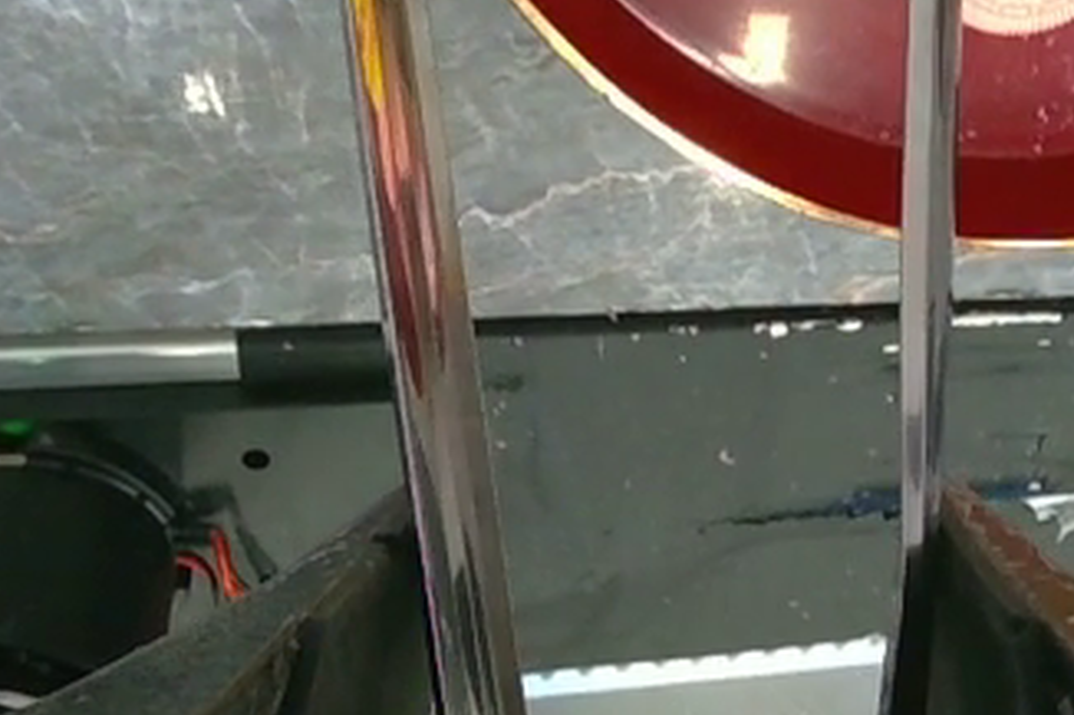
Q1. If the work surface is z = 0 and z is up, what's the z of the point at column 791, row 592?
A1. ~0mm.

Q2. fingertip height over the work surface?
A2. ~139mm.

